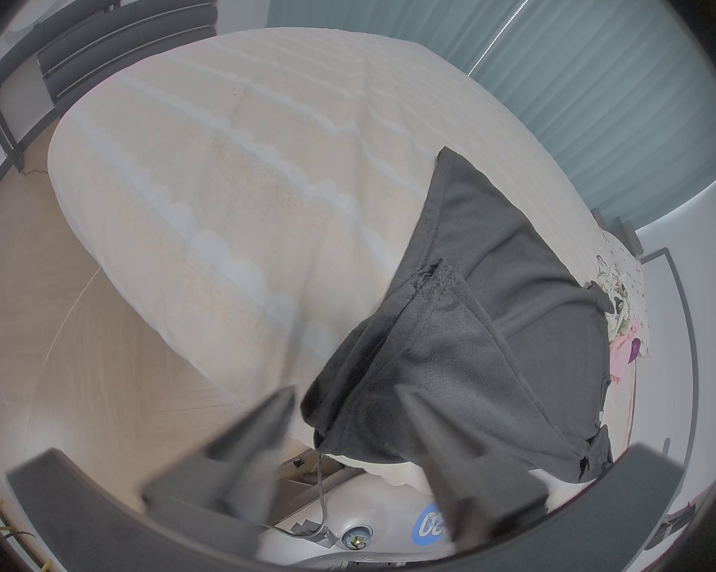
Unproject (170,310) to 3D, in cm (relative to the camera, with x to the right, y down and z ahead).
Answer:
(-10.8, 1.5, 9.5)

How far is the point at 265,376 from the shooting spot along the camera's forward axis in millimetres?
102

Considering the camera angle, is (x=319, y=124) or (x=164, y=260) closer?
(x=164, y=260)

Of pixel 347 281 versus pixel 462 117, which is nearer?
pixel 347 281

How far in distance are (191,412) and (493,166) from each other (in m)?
0.79

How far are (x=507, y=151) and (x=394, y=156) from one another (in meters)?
0.38

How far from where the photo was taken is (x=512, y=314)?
0.642 ft

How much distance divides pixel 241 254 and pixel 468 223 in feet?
0.69

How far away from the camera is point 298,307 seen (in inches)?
4.36

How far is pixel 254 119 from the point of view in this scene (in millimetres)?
139

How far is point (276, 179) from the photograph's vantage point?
0.13 meters

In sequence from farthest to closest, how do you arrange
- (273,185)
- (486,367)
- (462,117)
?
(462,117), (486,367), (273,185)

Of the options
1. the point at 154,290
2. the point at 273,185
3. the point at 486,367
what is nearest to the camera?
the point at 154,290

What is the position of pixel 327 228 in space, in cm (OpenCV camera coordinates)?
(-1.9, -3.6, 12.9)

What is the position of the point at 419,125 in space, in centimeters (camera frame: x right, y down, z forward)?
(8.2, -20.7, 22.8)

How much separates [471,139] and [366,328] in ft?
1.19

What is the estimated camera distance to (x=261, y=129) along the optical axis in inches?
5.44

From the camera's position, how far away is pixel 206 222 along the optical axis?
0.10 metres

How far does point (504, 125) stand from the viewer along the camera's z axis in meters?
0.48

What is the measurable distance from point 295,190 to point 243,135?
0.07 m

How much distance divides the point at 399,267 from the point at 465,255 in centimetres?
8.2

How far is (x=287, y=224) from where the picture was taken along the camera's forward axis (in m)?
0.12
